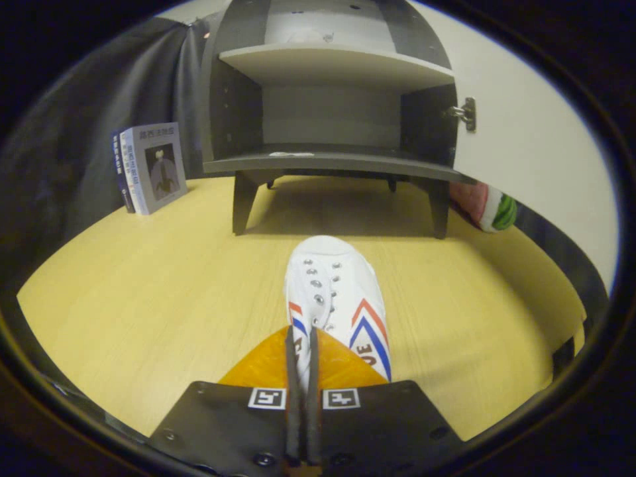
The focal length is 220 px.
| camera depth of the pale wood desk near (156,298) | 20 centimeters |
| lens-to-grey wooden shoe cabinet near (334,106) distance | 41 centimeters |
| the point at (122,262) to the grey wooden shoe cabinet near (334,106) straight line | 56 centimeters |
